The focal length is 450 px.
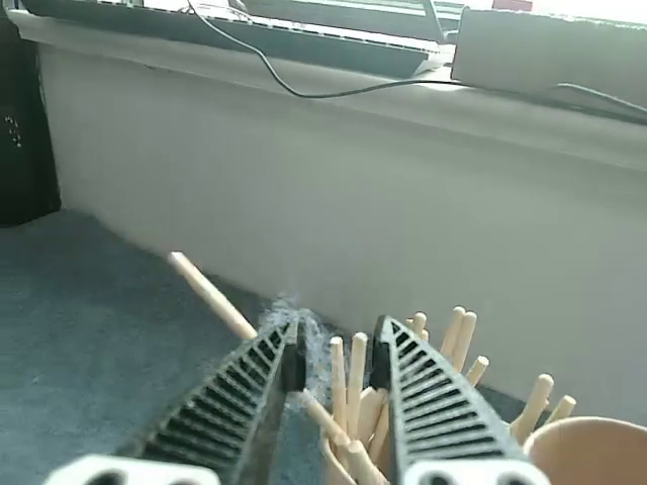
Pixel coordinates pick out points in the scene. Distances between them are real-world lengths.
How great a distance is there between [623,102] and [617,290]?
0.495 ft

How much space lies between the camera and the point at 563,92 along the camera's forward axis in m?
0.307

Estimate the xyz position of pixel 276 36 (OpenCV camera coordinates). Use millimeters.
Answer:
(-48, -168, 373)

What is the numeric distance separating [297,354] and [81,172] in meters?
0.592

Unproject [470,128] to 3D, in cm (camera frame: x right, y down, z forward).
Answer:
(10.1, -8.5, 34.1)

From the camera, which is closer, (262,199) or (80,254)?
(262,199)

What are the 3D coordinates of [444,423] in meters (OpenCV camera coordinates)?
(0.021, 0.034, 0.087)

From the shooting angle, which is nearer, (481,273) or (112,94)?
(481,273)

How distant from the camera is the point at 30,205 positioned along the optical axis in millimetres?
617

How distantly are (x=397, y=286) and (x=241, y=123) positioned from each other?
0.744ft

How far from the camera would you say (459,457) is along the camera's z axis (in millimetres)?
79

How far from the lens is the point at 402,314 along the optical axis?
1.515 feet

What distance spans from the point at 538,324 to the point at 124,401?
361 millimetres

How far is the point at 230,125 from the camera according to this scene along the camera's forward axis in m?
0.466

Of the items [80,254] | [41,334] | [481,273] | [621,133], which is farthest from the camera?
[80,254]

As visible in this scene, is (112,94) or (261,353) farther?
(112,94)

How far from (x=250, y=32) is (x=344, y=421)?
320mm

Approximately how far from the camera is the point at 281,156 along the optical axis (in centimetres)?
45.4

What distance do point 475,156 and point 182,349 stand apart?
32.6cm

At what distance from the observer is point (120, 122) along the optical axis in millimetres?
535

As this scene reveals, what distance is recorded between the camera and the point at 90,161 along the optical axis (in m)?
0.584

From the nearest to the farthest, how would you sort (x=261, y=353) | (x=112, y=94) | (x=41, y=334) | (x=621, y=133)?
1. (x=261, y=353)
2. (x=621, y=133)
3. (x=41, y=334)
4. (x=112, y=94)

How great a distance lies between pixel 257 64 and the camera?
38.7 cm
